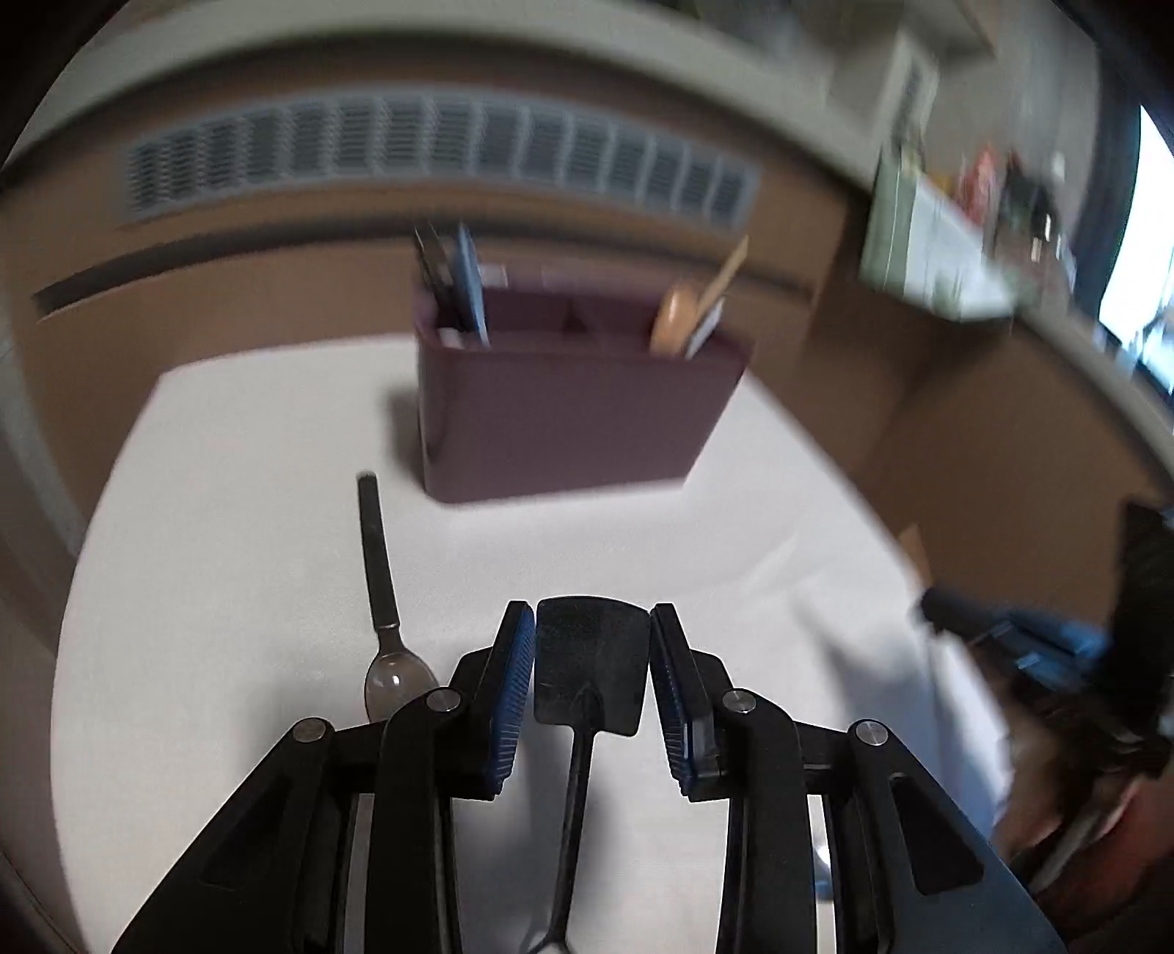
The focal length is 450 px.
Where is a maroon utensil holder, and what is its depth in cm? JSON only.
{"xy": [569, 402], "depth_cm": 22.0}
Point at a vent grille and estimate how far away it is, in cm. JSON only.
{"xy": [454, 130], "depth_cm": 24.9}
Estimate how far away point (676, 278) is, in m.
0.419
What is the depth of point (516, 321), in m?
0.253
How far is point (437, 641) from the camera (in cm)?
19.1
